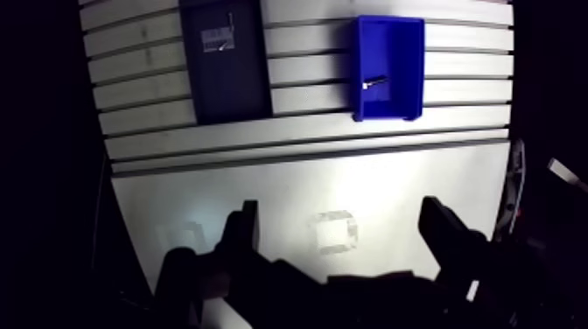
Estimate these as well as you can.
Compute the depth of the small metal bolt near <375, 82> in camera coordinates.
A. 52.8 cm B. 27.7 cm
A.
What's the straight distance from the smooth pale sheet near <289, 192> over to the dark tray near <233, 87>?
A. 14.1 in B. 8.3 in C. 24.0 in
B.
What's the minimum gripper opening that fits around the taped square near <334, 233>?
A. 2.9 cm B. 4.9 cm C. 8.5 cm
C.
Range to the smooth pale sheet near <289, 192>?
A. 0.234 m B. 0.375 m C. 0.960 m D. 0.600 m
D.
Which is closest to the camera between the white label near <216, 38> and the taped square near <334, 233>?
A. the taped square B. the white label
B.
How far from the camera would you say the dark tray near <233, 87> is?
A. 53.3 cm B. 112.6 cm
A.
